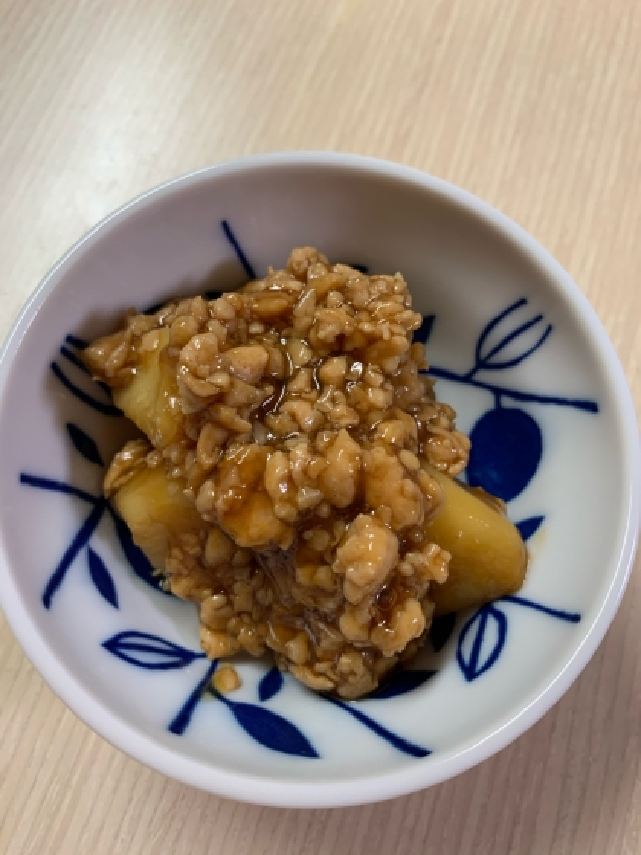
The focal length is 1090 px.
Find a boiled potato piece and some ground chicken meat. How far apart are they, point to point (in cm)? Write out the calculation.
Boiled potato piece: at (473, 548), depth ≈ 20.7 cm
Ground chicken meat: at (298, 464), depth ≈ 19.1 cm
Offset in the image plane ≈ 3.7 cm
Depth offset = 20.7 - 19.1 = 1.6 cm
Total distance = √(offset in the image plane² + depth offset²) = √(3.7² + 1.6²) = 4.0 cm
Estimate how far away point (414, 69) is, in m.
0.289
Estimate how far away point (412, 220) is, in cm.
22.5
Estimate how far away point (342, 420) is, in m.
0.199
